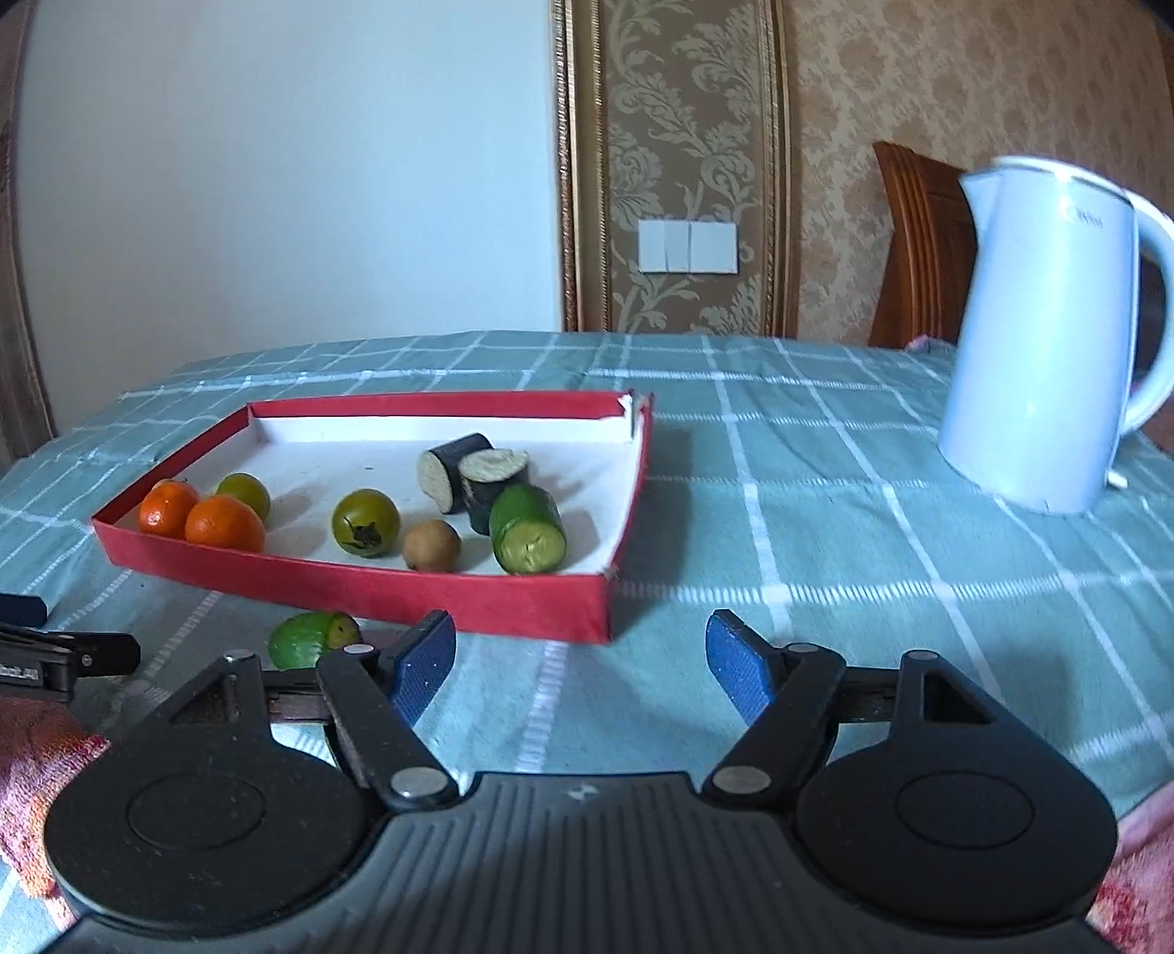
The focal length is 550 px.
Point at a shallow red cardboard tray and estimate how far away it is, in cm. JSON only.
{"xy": [596, 435], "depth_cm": 35.7}
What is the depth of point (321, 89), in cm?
69.3
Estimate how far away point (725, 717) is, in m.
0.172
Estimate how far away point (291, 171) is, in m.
0.759
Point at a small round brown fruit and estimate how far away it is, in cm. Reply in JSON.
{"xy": [430, 544], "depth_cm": 23.4}
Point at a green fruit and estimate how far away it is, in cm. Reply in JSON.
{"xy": [365, 525], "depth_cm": 24.2}
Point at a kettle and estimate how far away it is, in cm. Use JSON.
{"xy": [1041, 405], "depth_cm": 25.4}
